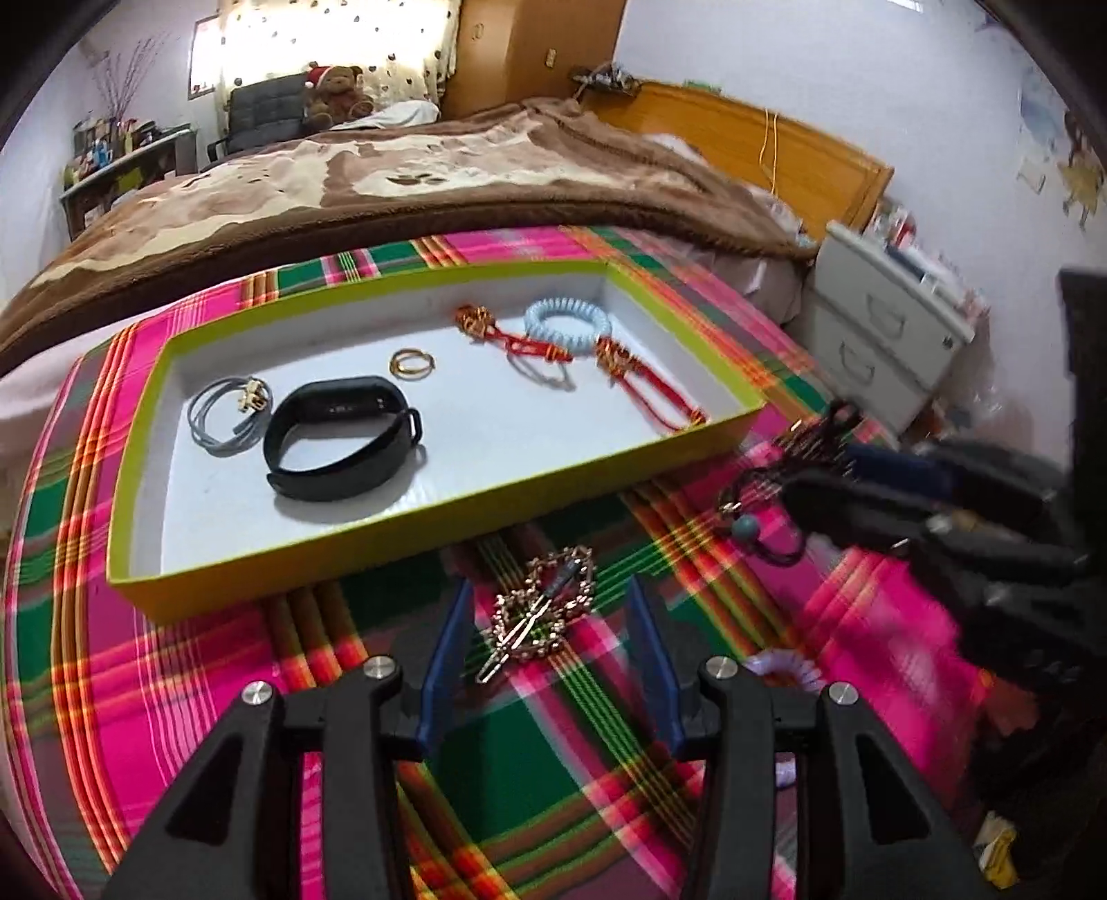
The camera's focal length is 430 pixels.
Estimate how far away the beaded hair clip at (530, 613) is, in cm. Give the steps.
True span ≈ 2.6 cm
Opposite edges: (505, 591), (563, 642)
Span in pixels = sqrt((563 - 505)^2 + (642 - 591)^2) = 77 px
Depth = focal length * true span / span in pixels = 430 * 2.6 / 77 = 14.5 cm
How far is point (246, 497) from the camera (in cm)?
14.2
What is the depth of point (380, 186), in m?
0.617
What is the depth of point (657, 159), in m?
0.912
